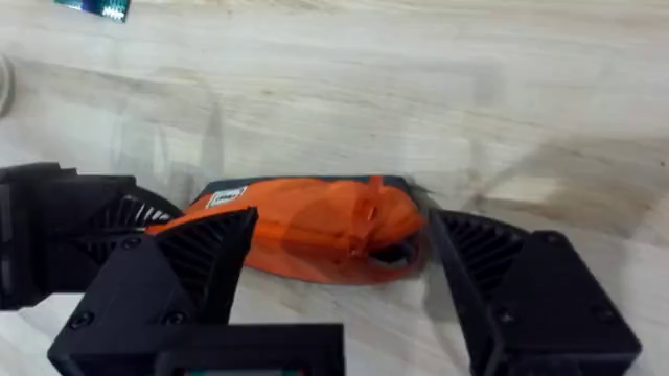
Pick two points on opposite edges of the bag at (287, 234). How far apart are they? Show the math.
Actual size: about 8.1 cm
Endpoints: (287, 177), (287, 277)
Size in pixels = 277 - 177 = 100 px
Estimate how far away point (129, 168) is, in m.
0.467
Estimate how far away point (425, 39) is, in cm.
31.0
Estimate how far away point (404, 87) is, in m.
0.316
